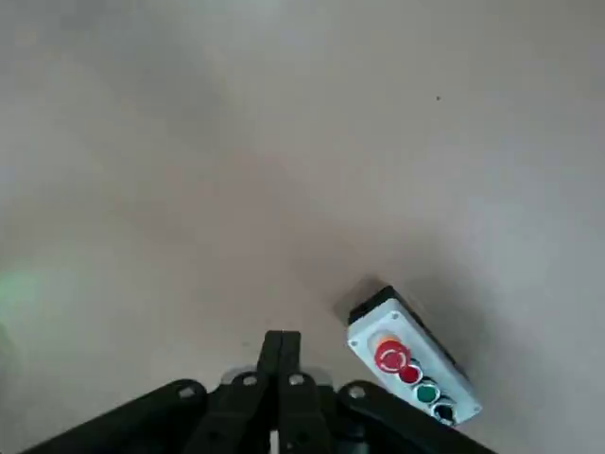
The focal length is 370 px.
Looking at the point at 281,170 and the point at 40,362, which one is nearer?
the point at 281,170

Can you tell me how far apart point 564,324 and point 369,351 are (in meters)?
0.258

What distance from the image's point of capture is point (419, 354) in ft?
1.346

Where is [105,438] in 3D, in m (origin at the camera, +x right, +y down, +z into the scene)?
(-0.048, 0.050, 0.087)

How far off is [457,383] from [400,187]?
234 mm

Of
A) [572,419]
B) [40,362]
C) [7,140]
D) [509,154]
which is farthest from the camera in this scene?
[40,362]

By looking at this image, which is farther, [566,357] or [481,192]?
[566,357]

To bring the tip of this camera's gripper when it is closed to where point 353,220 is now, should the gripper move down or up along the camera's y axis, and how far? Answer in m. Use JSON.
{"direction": "up", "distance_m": 0.064}

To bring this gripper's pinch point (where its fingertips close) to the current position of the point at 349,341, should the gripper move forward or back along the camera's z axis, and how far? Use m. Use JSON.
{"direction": "forward", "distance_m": 0.260}

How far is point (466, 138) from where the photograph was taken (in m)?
0.403

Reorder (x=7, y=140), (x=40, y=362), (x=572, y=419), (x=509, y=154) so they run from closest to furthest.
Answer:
1. (x=509, y=154)
2. (x=7, y=140)
3. (x=572, y=419)
4. (x=40, y=362)

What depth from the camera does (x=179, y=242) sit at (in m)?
0.477

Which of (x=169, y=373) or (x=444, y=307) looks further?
(x=169, y=373)

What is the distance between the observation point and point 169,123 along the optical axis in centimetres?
43.3

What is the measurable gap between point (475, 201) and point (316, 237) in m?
0.191

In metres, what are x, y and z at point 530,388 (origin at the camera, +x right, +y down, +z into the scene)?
(0.304, 0.209, 0.487)

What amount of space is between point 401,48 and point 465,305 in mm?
312

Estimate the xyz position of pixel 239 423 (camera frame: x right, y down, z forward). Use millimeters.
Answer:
(-16, 46, 88)

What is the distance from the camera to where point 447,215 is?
1.412ft

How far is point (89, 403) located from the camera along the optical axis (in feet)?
1.884

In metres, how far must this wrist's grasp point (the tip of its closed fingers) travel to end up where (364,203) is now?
0.304

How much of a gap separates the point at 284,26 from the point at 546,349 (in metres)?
0.505

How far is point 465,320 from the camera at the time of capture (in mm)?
467

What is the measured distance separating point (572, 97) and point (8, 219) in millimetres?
702

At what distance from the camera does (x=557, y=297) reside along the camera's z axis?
1.462 ft

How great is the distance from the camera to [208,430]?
3.16 inches

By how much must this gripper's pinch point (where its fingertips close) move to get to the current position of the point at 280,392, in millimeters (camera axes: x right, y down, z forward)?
(1, -5, -52)
